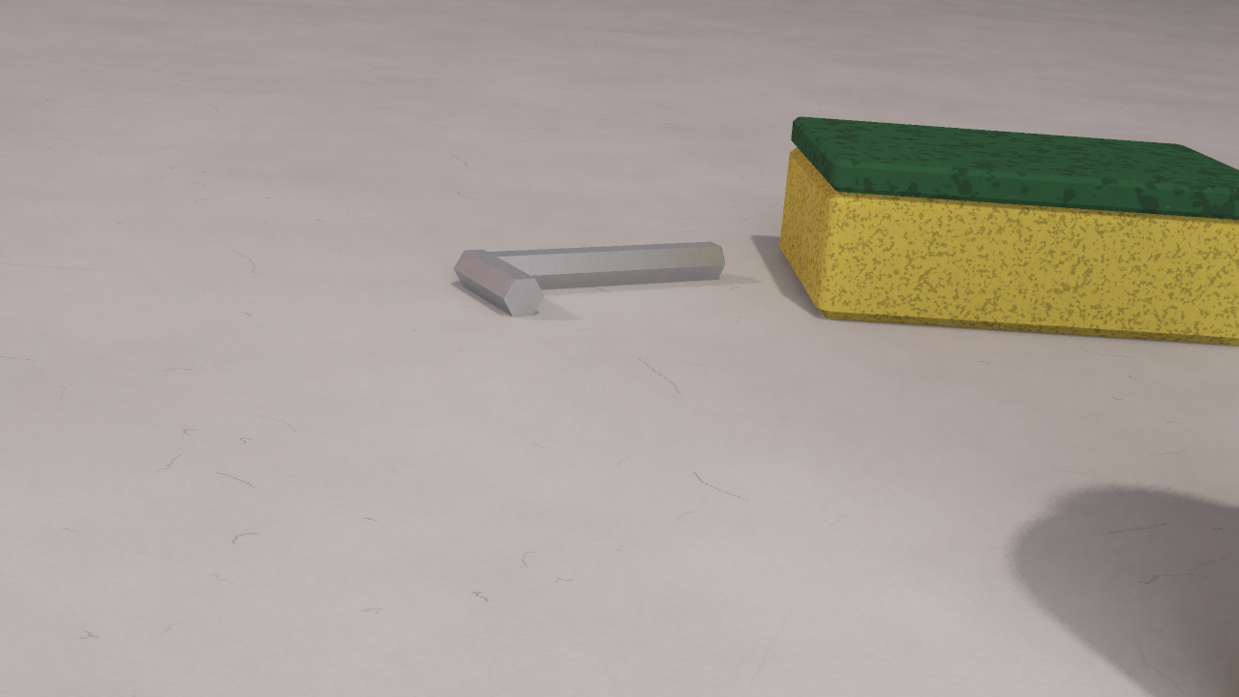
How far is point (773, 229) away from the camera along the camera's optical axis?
0.394 m

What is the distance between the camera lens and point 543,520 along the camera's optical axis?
20.9cm

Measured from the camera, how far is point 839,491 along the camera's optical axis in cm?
22.7

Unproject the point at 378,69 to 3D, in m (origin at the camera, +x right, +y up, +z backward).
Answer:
(-0.091, 0.106, -0.623)

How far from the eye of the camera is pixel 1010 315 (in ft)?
1.038

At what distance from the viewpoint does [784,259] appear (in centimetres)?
36.4

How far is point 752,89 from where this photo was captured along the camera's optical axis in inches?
25.74

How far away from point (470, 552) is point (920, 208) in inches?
5.68

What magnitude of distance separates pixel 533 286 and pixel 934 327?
0.079 m

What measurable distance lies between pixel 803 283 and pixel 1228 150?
1.059ft

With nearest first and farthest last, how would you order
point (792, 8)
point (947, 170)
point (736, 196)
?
point (947, 170) → point (736, 196) → point (792, 8)

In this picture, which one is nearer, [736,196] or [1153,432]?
[1153,432]

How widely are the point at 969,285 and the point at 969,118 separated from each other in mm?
322

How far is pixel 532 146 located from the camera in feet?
1.580

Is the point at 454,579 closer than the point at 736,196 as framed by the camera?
Yes

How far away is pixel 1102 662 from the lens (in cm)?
18.2

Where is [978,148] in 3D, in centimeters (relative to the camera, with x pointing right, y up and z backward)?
(7.3, 4.1, -33.6)
